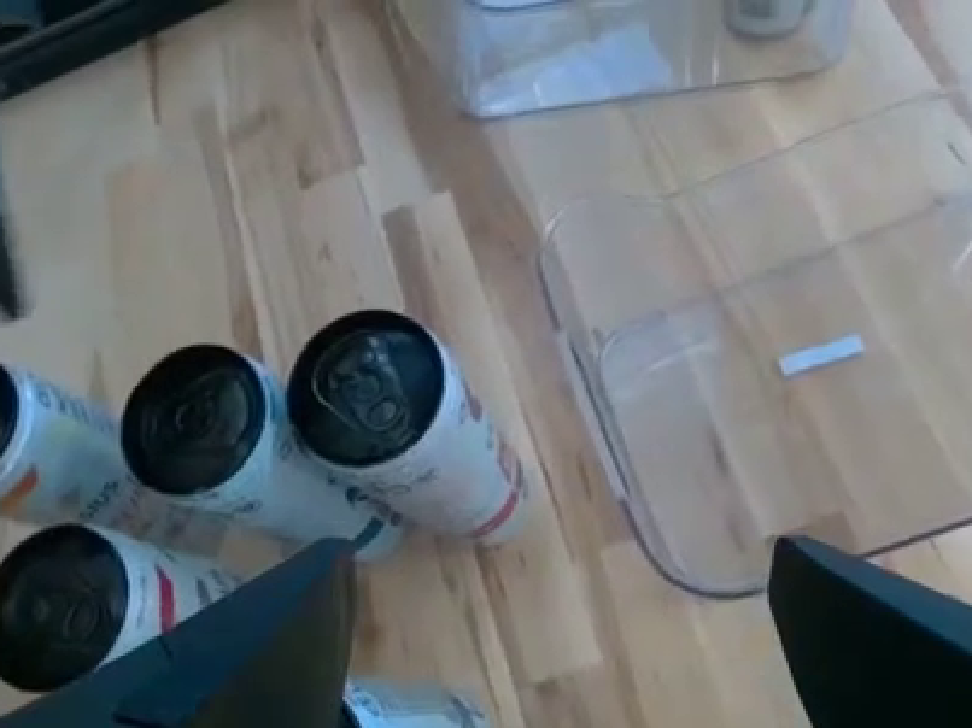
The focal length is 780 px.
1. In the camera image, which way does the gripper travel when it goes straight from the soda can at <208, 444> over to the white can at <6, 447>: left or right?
left
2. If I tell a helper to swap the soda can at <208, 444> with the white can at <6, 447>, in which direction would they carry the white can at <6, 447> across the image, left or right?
right
